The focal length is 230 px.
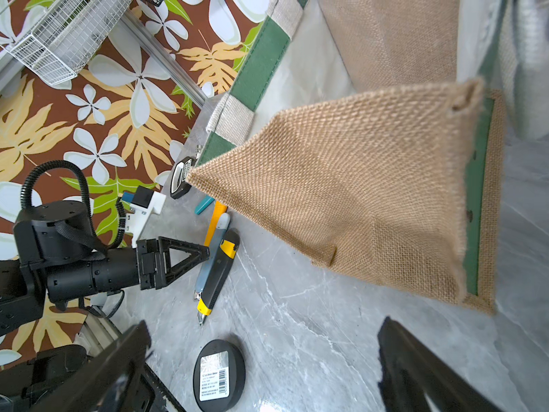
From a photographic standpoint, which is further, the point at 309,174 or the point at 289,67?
the point at 289,67

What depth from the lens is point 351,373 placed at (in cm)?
26.0

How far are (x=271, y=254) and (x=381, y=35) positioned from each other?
29.5 centimetres

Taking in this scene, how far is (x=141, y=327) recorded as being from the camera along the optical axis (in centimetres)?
9.0

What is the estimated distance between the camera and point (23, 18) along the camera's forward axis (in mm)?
482

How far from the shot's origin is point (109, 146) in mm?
640

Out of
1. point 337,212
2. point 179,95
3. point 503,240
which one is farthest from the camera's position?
point 179,95

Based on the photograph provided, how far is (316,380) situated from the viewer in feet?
0.90

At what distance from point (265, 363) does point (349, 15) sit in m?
0.39

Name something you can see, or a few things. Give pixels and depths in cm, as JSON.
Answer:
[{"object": "pouch", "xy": [358, 199], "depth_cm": 20.9}]

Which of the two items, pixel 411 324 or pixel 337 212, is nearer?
pixel 337 212

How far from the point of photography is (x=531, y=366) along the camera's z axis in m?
0.20

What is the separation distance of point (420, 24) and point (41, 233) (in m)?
0.45

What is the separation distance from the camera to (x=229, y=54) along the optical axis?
67.6 cm

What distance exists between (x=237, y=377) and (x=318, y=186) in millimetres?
272

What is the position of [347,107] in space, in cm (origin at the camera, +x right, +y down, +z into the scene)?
(3.2, -4.0, 10.4)

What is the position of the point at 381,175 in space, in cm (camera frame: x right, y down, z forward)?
(6.6, -1.8, 15.0)

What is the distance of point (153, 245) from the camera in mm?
316
